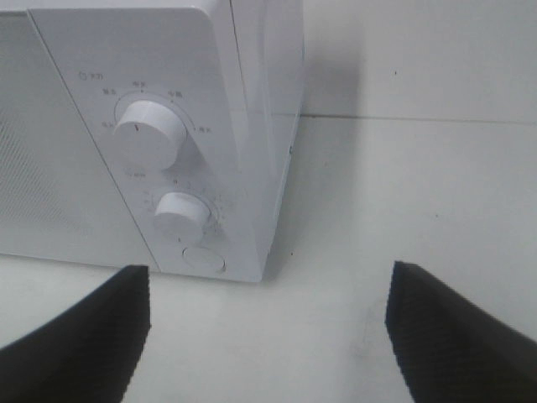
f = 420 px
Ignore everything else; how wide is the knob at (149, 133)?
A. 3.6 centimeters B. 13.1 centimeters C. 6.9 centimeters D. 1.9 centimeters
A
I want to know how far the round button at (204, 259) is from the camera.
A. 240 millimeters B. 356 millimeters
B
